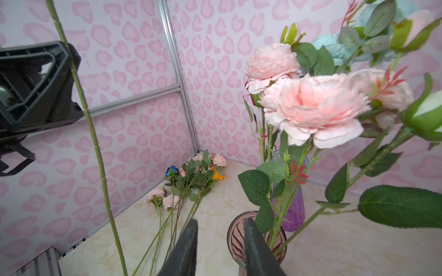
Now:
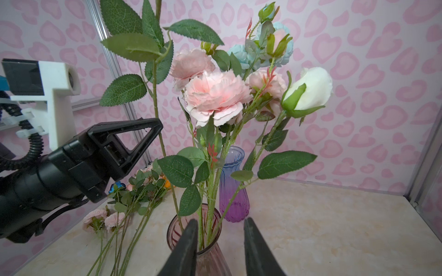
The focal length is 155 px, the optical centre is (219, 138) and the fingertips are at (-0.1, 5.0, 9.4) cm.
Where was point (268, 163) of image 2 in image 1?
[379, 199]
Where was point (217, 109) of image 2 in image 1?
[322, 126]
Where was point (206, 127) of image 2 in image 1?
[301, 146]
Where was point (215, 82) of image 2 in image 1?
[327, 95]
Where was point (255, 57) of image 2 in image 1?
[354, 49]
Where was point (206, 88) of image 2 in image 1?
[309, 100]
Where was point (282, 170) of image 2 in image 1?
[413, 218]
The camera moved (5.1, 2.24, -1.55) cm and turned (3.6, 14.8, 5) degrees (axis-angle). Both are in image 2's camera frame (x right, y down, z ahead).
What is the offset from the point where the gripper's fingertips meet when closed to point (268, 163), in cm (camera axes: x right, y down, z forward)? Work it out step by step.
Match in image 1: (379, 199)
Lens distortion: small
Without the rotation = (379, 199) rotated by (-3.6, -14.8, -5) degrees = (319, 187)
Shift in x = 319 - 268 = 51 px
Pixels from centre = 319 - 219 = 100 px
Depth = (focal length × move right - pixels from centre × move ahead) / shift = (155 × 5.1 - 100 × (-1.55)) / 51 = (790.5 - (-155)) / 51 = 945.5 / 51 = 18.5 cm
Right of the camera ≈ 5.8 cm
Down from the camera ≈ 2.8 cm
Offset = (right, down, depth) - fingertips = (5.8, 2.8, 18.5) - (-0.1, 5.0, 9.4) = (5.9, -2.2, 9.1) cm
Between the fingers? no
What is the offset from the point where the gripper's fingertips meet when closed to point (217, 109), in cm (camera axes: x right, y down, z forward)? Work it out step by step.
Match in image 1: (322, 126)
Lens distortion: small
Without the rotation = (322, 126) rotated by (-3.6, -14.8, -5) degrees = (271, 130)
Shift in x = 271 - 217 = 54 px
Pixels from centre = 271 - 219 = 52 px
Depth = (focal length × move right - pixels from centre × move ahead) / shift = (155 × 5.1 - 52 × (-1.55)) / 54 = (790.5 - (-80.6)) / 54 = 871.1 / 54 = 16.1 cm
Right of the camera = (x - centre x) × depth / focal length = (217 - 219) × 16.1 / 155 = -0.2 cm
Down from the camera = (y - centre y) × depth / focal length = (109 - 138) × 16.1 / 155 = -3.0 cm
Offset = (right, down, depth) - fingertips = (-0.2, -3.0, 16.1) - (-0.1, 5.0, 9.4) = (-0.1, -8.0, 6.7) cm
Between the fingers? no
